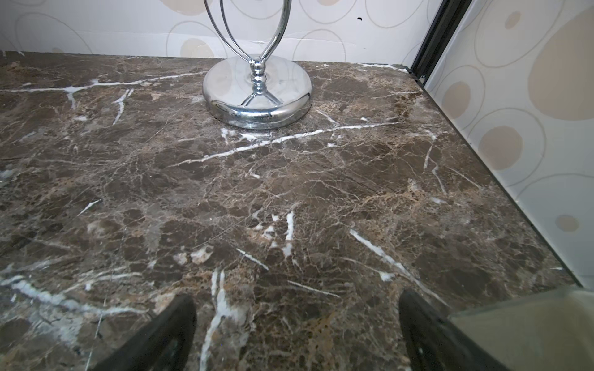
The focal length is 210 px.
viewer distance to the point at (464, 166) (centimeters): 23.8
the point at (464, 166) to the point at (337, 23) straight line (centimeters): 29.7
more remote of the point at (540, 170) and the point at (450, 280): point at (540, 170)
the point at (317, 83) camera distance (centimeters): 31.9
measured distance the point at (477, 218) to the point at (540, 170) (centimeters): 13.8
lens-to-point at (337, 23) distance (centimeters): 36.1
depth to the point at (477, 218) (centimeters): 19.9
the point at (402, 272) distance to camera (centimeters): 16.4
